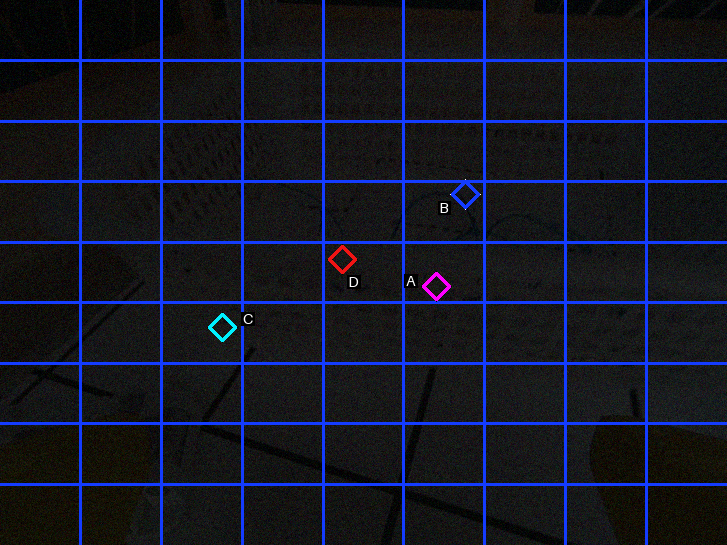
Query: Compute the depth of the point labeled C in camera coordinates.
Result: Approx. 0.233 m
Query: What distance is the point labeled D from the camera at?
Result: Approx. 0.151 m
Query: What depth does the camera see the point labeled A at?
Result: Approx. 0.166 m
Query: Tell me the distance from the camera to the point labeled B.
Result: Approx. 0.365 m
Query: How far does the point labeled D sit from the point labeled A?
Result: Approx. 0.039 m
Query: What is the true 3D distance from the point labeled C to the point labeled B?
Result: Approx. 0.225 m
